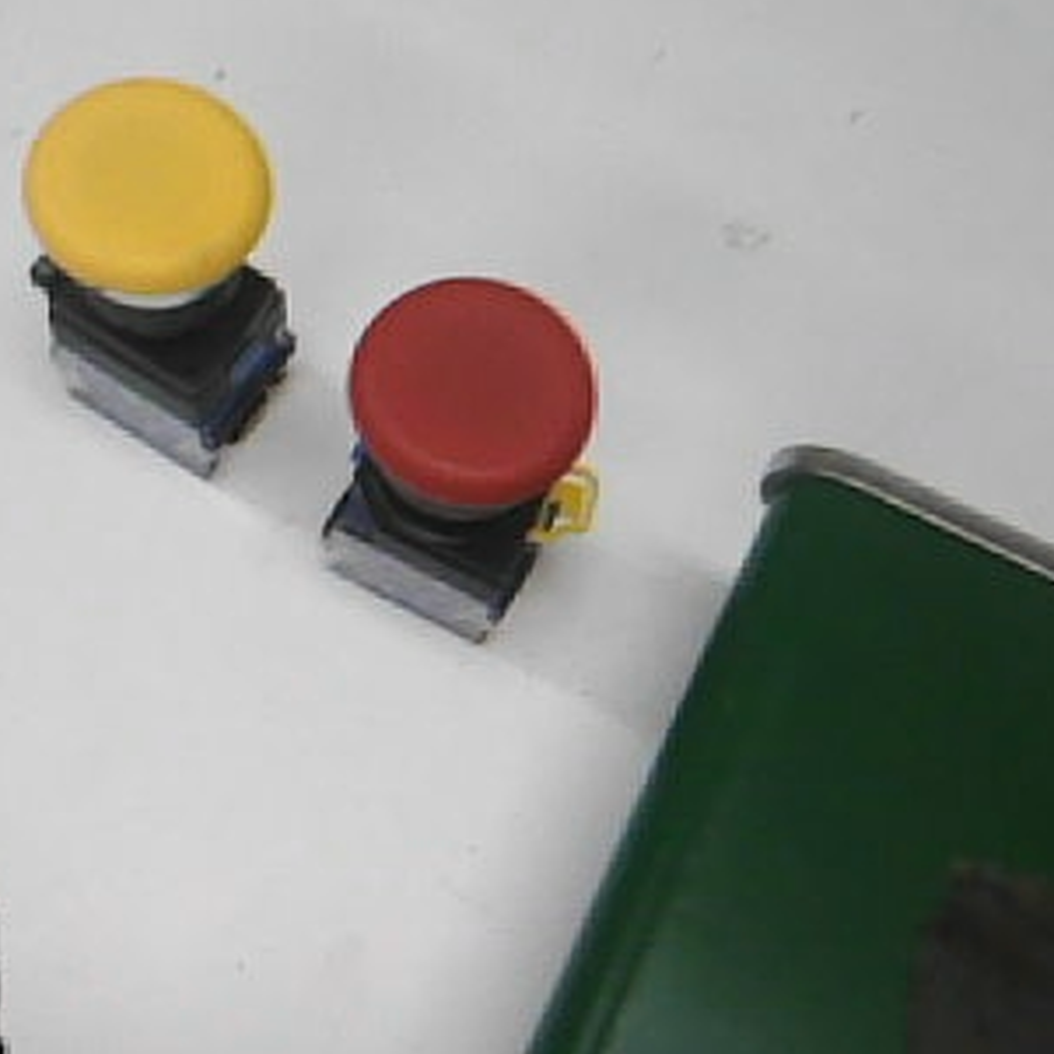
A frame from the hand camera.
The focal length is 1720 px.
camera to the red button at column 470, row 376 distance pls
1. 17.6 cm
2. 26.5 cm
2
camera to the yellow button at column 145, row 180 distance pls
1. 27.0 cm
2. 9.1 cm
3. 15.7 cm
1
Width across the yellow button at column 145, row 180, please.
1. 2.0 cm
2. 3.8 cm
2
